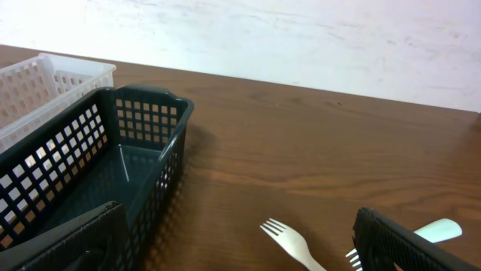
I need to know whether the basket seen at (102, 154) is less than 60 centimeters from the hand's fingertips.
yes
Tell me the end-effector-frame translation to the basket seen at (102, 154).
left 18.1 centimeters, down 8.6 centimeters, forward 20.8 centimeters
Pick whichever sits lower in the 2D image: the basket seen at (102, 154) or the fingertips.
the fingertips
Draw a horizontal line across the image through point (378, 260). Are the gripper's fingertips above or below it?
above
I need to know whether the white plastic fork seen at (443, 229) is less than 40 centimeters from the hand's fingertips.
yes
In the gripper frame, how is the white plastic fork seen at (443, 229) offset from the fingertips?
right 23.8 centimeters, down 14.7 centimeters, forward 14.0 centimeters
